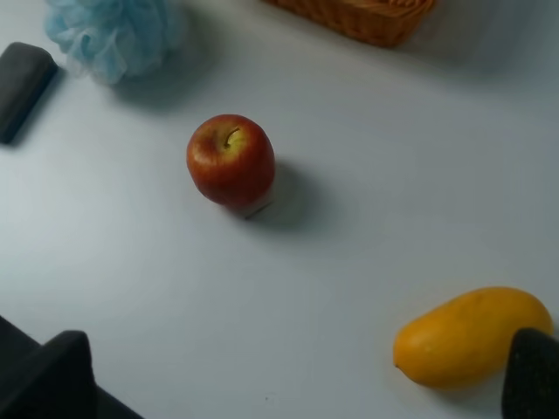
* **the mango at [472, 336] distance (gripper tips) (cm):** 28.7
